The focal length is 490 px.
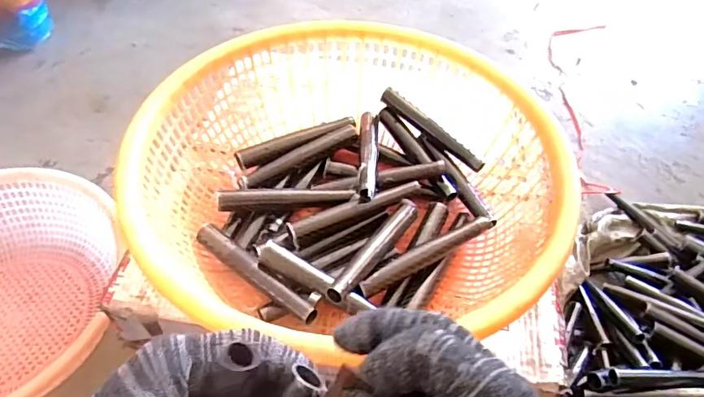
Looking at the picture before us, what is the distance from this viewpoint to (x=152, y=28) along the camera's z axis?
129.3 cm

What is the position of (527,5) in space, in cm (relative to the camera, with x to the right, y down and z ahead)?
(48.2, -53.2, 136.0)

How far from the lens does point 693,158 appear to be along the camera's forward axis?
103.4 centimetres

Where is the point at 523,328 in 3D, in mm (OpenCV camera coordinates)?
(166, 126, 480)

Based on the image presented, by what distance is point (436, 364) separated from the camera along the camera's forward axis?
0.203 m

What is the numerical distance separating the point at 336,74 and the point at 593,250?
1.678 ft

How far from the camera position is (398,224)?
49.7 centimetres

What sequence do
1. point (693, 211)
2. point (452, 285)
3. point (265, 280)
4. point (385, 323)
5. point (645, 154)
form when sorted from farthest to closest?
point (645, 154), point (693, 211), point (452, 285), point (265, 280), point (385, 323)

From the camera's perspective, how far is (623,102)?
1.152 metres

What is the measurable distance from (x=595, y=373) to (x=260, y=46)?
60.6 centimetres

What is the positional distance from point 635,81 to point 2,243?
1354 millimetres

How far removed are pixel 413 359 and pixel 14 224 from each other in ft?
2.789

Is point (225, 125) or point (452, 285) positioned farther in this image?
point (225, 125)

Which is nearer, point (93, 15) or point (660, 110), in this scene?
point (660, 110)

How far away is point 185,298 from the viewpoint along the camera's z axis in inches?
13.96

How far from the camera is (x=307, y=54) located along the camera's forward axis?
0.590 m

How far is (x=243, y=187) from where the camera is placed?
1.723ft

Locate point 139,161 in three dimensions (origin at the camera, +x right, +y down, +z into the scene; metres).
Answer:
(-0.190, -0.033, 0.442)

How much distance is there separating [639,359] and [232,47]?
2.217 feet

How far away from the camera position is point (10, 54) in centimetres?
116.0

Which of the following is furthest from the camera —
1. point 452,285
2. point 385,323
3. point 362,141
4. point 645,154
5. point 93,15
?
point 93,15

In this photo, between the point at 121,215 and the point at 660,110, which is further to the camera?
the point at 660,110

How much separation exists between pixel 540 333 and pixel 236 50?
1.410 feet
